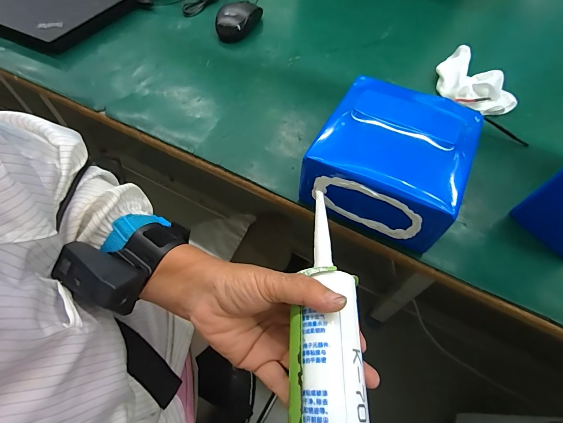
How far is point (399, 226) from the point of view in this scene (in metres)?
0.304

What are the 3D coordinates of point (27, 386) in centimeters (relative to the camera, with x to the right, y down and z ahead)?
(-14.2, 9.8, 17.5)

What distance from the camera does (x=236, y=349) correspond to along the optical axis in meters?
0.252

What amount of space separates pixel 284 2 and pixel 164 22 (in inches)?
9.51

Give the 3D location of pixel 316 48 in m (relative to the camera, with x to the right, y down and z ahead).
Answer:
(0.058, -0.273, 0.523)

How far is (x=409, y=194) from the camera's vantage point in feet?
0.884

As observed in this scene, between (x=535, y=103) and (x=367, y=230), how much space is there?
1.613 ft

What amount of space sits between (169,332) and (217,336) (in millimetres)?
176

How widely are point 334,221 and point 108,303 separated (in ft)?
0.730

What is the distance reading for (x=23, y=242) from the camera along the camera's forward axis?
6.88 inches

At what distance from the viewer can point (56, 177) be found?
0.853 ft

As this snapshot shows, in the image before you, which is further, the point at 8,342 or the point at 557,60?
the point at 557,60

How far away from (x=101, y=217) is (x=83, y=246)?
0.094 feet

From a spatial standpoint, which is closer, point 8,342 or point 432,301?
point 8,342

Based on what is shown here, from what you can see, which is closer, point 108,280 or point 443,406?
point 108,280

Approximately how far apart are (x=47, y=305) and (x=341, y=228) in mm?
260

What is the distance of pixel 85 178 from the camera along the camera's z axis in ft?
0.976

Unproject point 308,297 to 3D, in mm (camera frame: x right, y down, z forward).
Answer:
(18, 59, 218)

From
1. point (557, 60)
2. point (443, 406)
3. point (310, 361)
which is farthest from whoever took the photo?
point (443, 406)

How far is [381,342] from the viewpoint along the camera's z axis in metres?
0.965

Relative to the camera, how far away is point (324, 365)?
20.5 cm

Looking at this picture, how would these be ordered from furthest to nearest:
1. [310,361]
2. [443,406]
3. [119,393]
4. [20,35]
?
[443,406]
[20,35]
[119,393]
[310,361]

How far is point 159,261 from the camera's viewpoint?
0.259 metres
